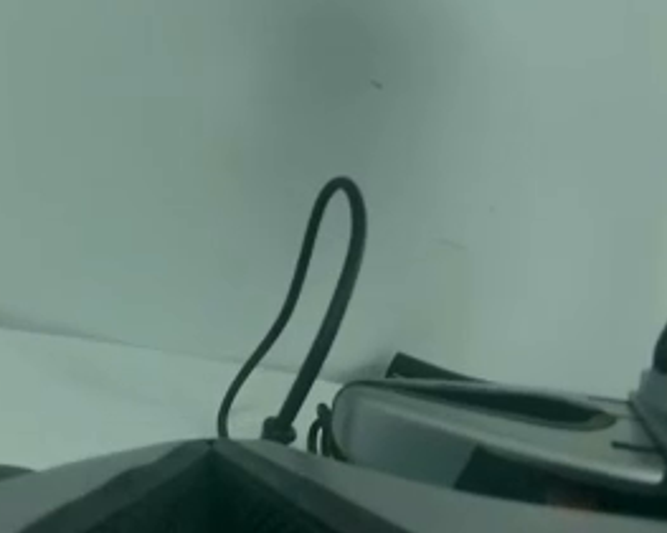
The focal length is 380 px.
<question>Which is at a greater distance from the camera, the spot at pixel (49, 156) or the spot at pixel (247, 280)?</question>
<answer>The spot at pixel (247, 280).</answer>
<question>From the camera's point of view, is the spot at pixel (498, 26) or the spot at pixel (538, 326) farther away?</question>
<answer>The spot at pixel (538, 326).</answer>
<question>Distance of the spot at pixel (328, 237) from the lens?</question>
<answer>About 28.8 centimeters.</answer>
